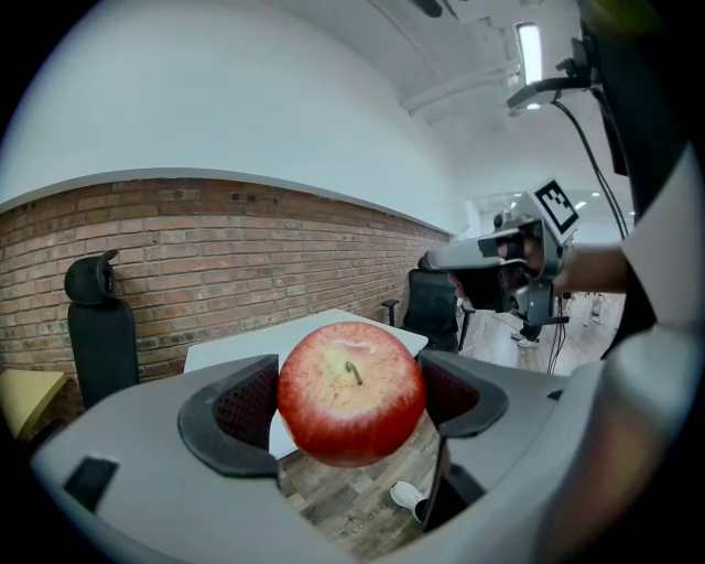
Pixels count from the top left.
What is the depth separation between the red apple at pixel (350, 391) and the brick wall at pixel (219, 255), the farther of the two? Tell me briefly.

478 millimetres more distance.

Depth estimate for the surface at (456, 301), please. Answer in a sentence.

The camera is 1275 millimetres from the surface at (456, 301).

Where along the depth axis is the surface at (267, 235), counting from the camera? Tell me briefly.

Somewhere near 676 millimetres.

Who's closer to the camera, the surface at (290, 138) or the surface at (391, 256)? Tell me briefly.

Should be the surface at (290, 138).

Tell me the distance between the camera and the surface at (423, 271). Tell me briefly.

Somewhere near 1502 millimetres.

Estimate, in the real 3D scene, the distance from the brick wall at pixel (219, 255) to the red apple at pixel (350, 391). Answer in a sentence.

It comes to 722 millimetres.

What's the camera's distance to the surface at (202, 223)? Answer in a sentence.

The surface at (202, 223) sits about 485 millimetres away.

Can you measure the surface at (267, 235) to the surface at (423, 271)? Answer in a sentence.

I get 1343 millimetres.

